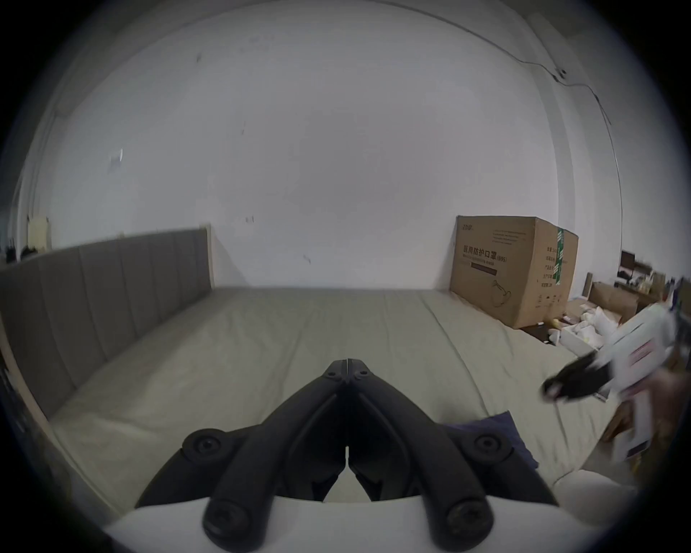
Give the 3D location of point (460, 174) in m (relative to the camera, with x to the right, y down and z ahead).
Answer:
(0.747, -0.671, 1.085)

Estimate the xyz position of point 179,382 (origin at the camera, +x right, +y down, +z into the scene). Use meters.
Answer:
(-0.398, 0.251, 0.338)

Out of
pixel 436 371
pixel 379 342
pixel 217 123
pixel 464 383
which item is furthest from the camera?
pixel 217 123

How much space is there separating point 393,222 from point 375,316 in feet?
1.94

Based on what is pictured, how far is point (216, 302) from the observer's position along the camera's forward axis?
851 mm

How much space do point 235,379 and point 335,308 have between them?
21.27 inches

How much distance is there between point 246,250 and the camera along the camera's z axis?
107.9 cm

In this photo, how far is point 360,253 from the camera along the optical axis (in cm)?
115.6

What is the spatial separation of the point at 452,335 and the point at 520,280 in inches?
16.77

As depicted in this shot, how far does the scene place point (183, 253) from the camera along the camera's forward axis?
0.75 metres

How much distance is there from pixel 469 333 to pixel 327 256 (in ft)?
2.67

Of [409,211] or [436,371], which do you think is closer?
[436,371]

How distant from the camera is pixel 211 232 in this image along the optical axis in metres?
1.03

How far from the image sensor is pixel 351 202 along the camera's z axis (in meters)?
1.08

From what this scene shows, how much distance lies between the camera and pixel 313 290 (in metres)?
1.11

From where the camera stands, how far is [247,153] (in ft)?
3.10

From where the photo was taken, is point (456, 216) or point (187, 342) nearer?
point (187, 342)

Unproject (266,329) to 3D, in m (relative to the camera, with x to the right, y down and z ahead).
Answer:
(-0.270, 0.178, 0.652)

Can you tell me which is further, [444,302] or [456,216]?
[456,216]

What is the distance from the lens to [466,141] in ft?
3.37

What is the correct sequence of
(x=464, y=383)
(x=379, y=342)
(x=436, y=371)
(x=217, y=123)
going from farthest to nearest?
(x=217, y=123) → (x=379, y=342) → (x=436, y=371) → (x=464, y=383)

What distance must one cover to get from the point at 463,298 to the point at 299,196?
1.11 meters

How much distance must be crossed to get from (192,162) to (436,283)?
5.758 feet
